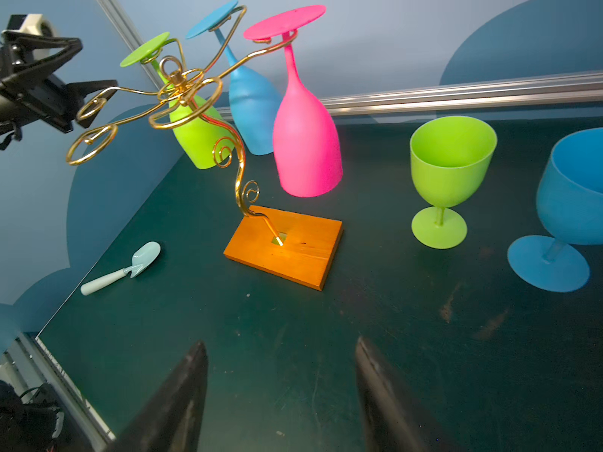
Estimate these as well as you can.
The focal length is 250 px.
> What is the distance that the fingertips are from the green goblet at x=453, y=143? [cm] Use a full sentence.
The distance separating the green goblet at x=453, y=143 from the fingertips is 35.3cm.
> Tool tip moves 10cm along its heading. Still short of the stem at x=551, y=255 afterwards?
Yes
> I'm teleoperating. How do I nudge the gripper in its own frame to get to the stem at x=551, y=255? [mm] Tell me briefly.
It's 349mm to the right, 107mm down and 194mm forward.
